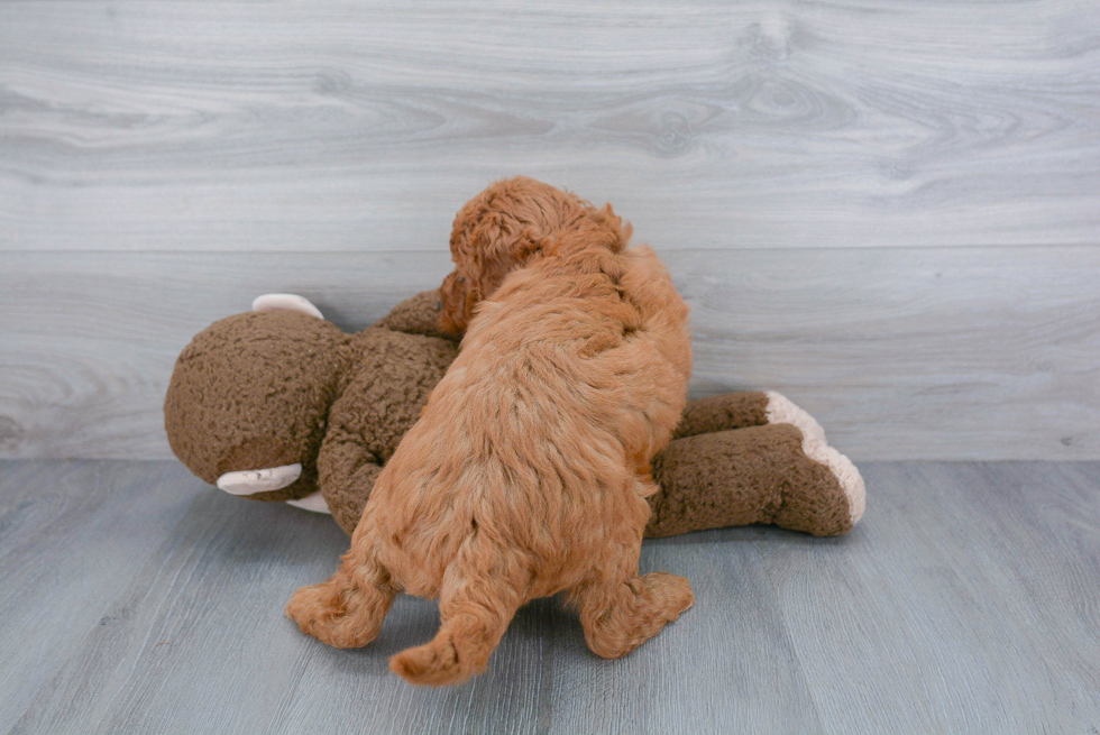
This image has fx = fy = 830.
The actual length of the stuffed animal at (383, 380) is close to twenty inches.
The span of the stuffed animal at (383, 380) from edge to edge is seven inches.
The estimated depth of the stuffed animal at (383, 380) from the camera is twenty-three inches.
